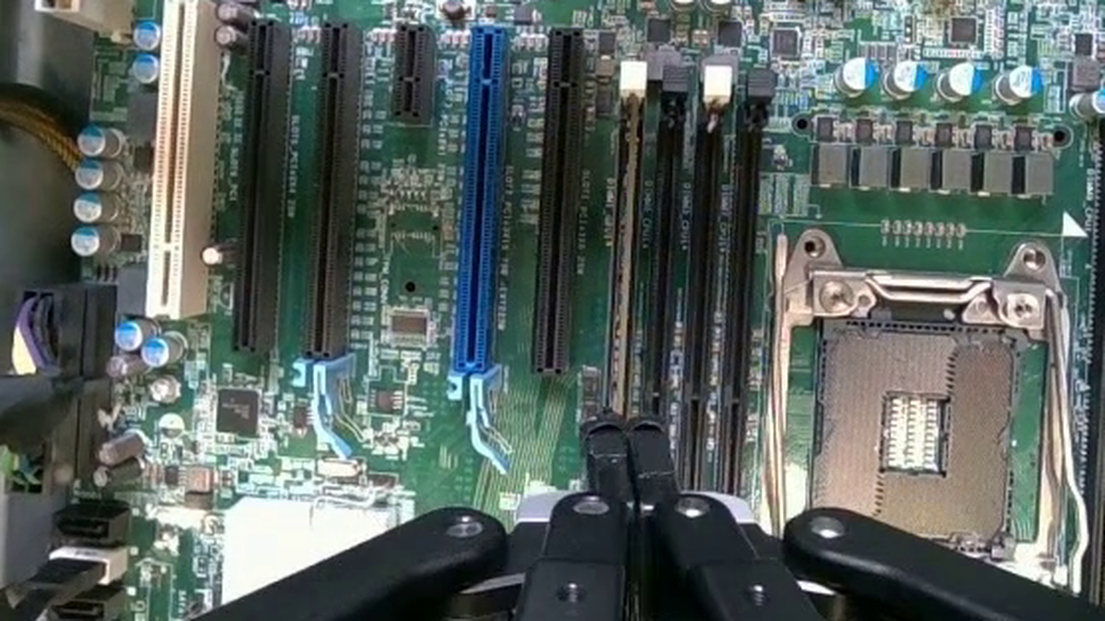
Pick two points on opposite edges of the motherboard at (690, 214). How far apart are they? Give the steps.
True size ≈ 27.0 cm
Endpoints: (75, 246), (1097, 194)
Apparent size = √((1097 - 75)² + (246 - 194)²) = 1023 px
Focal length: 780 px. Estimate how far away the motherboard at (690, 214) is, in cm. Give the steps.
Distance from the camera = focal length · true size / apparent size = 780 · 27.0 / 1023 = 20.6 cm
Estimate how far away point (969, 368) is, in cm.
20.0
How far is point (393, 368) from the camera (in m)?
0.213
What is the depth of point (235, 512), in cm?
20.7
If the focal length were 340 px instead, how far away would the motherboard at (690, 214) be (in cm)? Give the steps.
Distance from the camera = focal length · true size / apparent size = 340 · 27.0 / 1023 = 9.0 cm
